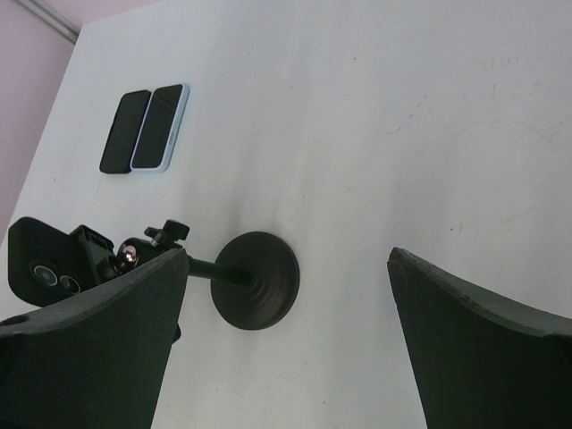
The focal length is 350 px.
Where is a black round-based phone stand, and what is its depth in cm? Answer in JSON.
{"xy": [256, 306], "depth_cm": 38.5}
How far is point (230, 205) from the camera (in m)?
0.458
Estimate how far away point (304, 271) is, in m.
0.387
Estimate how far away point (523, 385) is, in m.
0.064
